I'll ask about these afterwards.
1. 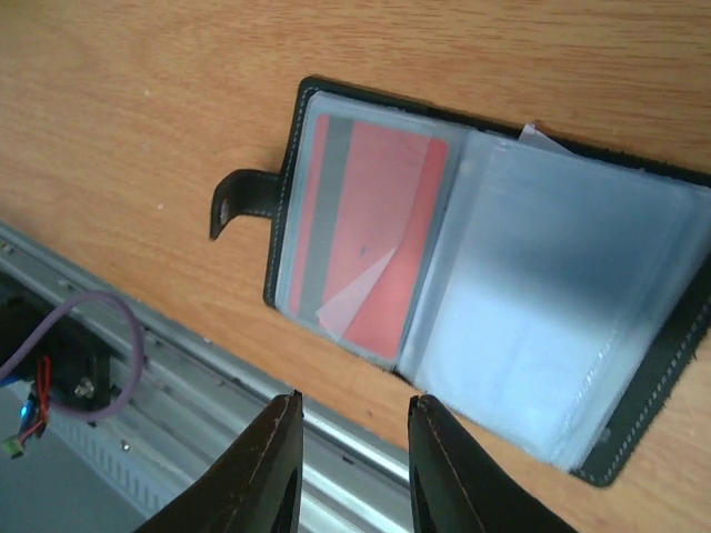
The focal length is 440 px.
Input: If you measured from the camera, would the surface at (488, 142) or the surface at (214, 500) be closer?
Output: surface at (214, 500)
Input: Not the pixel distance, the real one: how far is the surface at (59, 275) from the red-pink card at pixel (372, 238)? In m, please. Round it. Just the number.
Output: 0.29
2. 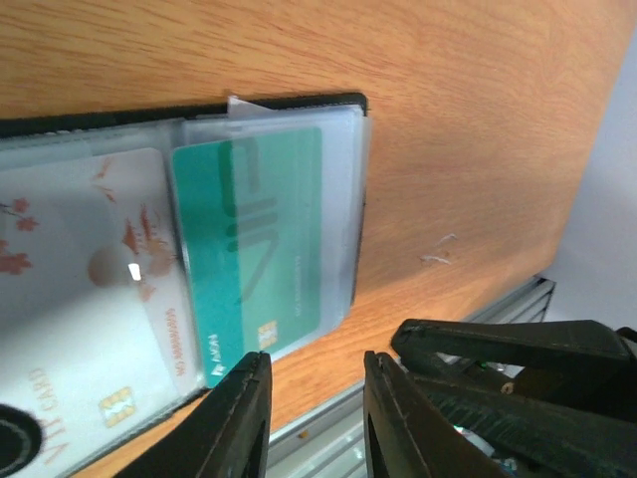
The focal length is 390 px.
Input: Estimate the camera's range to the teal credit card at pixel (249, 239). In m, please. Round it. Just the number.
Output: 0.13
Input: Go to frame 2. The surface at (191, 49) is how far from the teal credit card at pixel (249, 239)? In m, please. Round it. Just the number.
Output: 0.06
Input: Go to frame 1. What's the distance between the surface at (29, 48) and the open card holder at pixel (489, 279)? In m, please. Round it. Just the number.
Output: 0.33
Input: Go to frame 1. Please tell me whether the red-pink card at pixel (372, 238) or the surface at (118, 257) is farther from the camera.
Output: surface at (118, 257)
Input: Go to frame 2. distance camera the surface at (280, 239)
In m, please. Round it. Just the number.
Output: 0.14
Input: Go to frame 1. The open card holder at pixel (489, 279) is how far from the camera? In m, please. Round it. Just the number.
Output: 0.14
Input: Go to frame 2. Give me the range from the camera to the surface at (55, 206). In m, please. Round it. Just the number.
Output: 0.09
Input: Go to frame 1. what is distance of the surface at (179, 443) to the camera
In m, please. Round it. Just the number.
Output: 0.28
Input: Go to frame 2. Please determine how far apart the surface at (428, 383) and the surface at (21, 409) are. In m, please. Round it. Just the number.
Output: 0.11
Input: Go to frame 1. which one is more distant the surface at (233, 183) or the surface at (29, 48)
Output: surface at (29, 48)
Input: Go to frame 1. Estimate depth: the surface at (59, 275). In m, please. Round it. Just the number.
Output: 0.33
